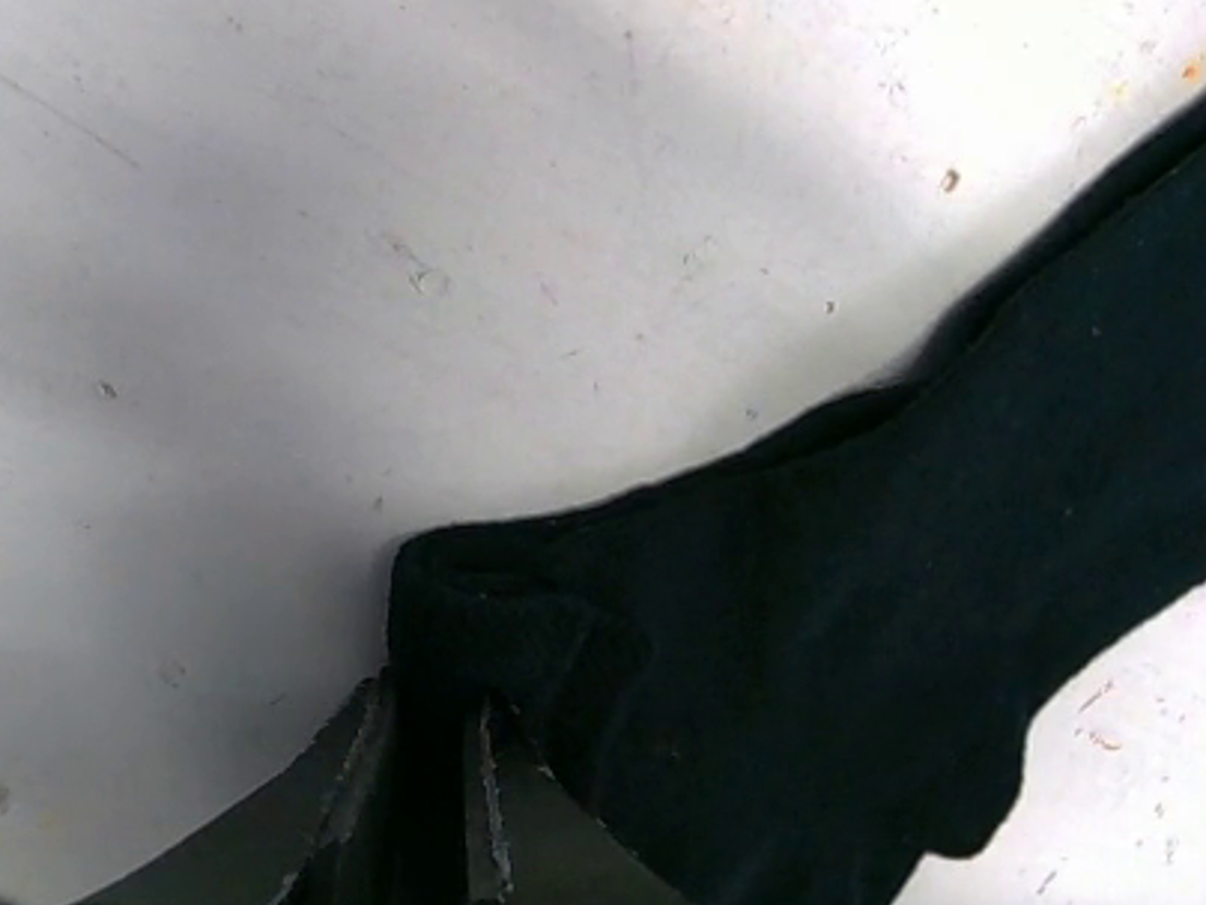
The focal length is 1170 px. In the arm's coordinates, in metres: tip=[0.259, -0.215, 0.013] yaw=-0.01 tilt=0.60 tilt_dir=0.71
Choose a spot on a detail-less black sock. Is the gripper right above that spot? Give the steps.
Detail-less black sock: at (777, 658)
Spot straight below the gripper: (426, 700)
Error right in the picture ≈ 0.058 m
Error up in the picture ≈ -0.009 m (measured in the arm's xy plane; from this camera angle, the point appears above the landing spot)
Picture right, in the arm's axes = (cos(yaw), sin(yaw)) = (cos(-0.01), sin(-0.01)) = (1.000, -0.010)
Picture up, in the arm's axes = (-sin(yaw), cos(yaw)) = (0.010, 1.000)
Move = error right * picture right + error up * picture up = 0.058 * (1.000, -0.010) + (-0.009) * (0.010, 1.000) = (0.058, -0.010) m
Goal = tip + move = (0.259, -0.215) + (0.058, -0.010) = (0.317, -0.225) m
Length of the move = sqrt(0.058^2 + (-0.010)^2) = 0.059 m
Lined up (within 0.02 m)? 0.059 >= 0.02, so no
